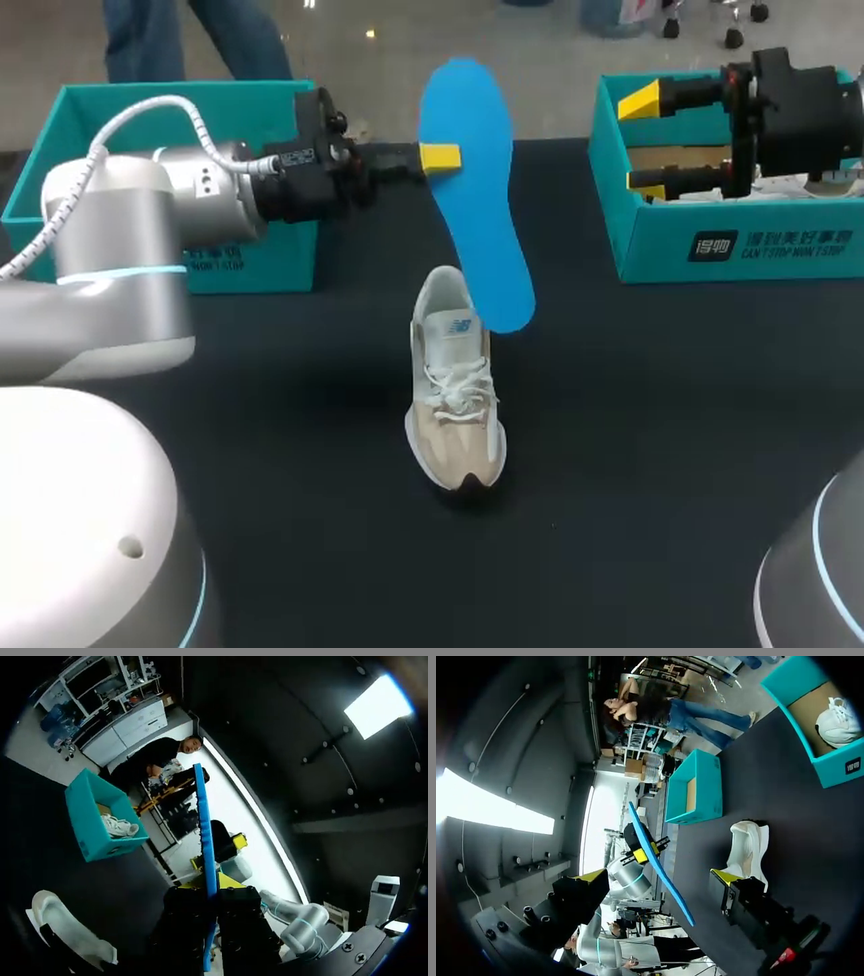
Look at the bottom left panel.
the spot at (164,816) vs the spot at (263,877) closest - The spot at (164,816).
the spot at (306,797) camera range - 2.39 m.
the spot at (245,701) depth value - 2.08 m.
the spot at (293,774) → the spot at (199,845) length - 2.53 m.
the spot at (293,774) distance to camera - 2.41 m.
